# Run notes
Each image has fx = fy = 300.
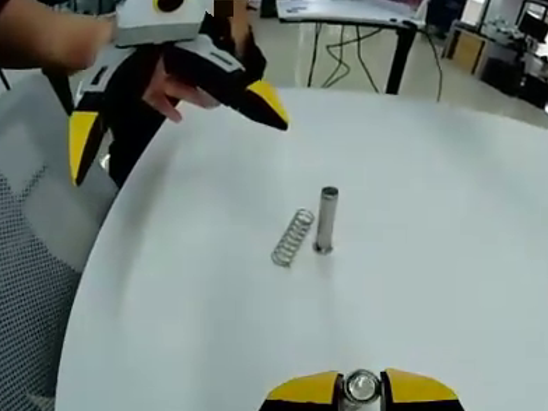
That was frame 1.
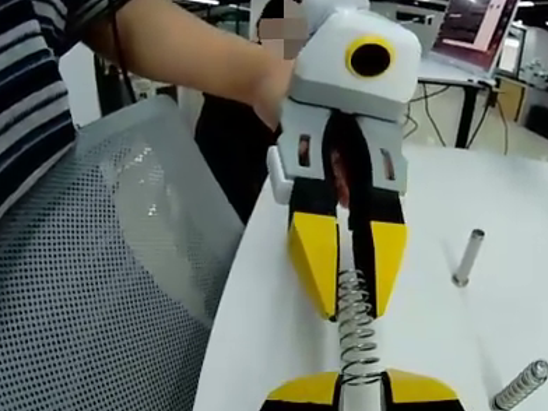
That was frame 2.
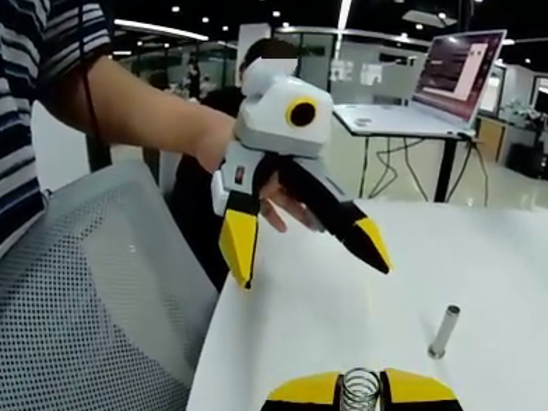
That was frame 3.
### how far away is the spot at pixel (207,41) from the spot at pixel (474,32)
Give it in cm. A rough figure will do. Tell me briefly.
About 562 centimeters.

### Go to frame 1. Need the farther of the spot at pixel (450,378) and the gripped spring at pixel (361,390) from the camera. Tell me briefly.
The spot at pixel (450,378), I'd say.

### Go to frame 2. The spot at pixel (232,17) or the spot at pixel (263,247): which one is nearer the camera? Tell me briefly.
I'd say the spot at pixel (263,247).

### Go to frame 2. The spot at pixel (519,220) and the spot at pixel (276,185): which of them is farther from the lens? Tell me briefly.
That's the spot at pixel (519,220).

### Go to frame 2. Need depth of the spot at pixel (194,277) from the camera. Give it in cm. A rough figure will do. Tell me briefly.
Estimated at 26 centimeters.

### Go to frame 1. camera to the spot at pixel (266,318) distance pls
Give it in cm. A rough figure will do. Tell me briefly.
19 centimeters or so.

